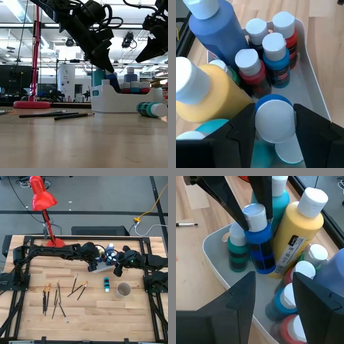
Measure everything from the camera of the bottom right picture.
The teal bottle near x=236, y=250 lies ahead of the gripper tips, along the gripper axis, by 11.8 cm.
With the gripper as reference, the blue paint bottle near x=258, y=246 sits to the left.
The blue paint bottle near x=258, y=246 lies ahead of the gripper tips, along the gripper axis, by 8.5 cm.
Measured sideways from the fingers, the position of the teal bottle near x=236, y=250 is 4.9 cm left.
